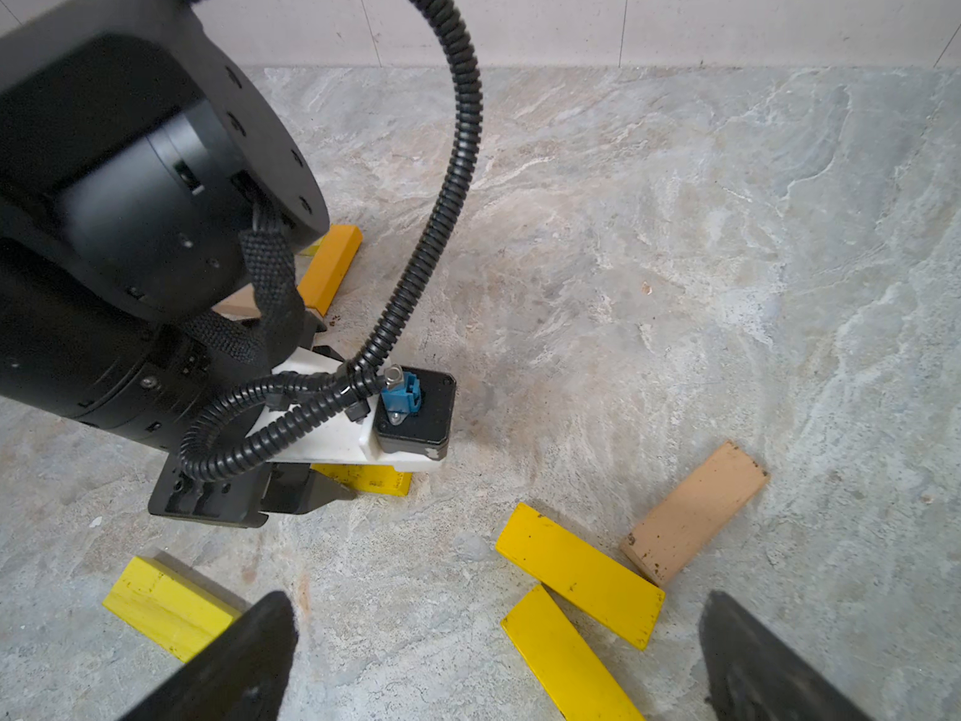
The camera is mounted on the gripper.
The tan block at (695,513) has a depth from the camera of 23.6 centimetres.
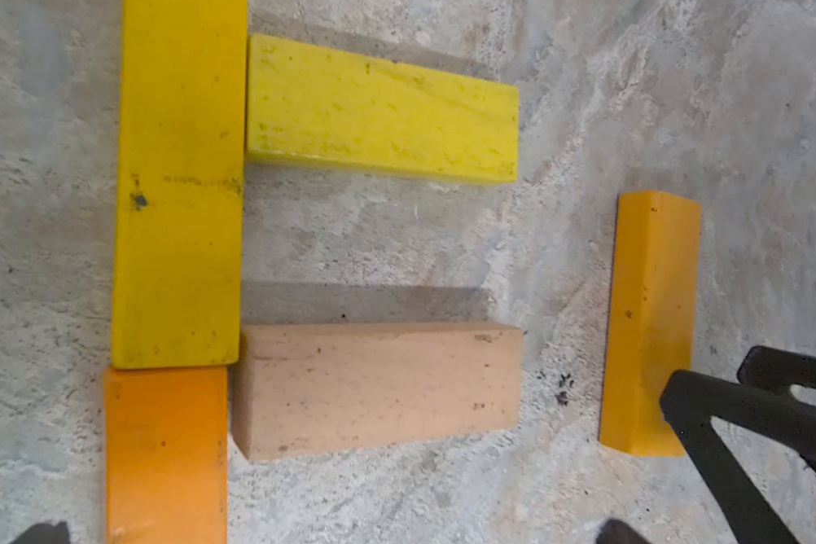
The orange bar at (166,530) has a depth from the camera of 12.7 centimetres.
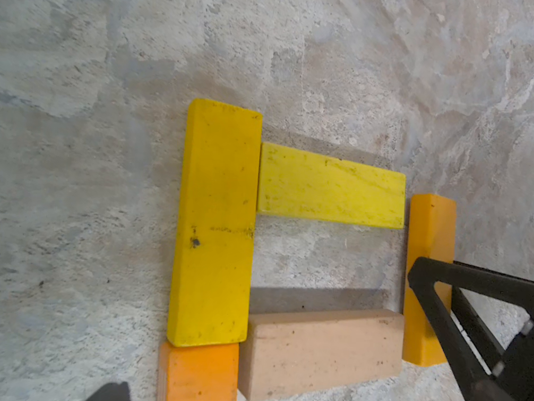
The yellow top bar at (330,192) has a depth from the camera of 16.7 centimetres.
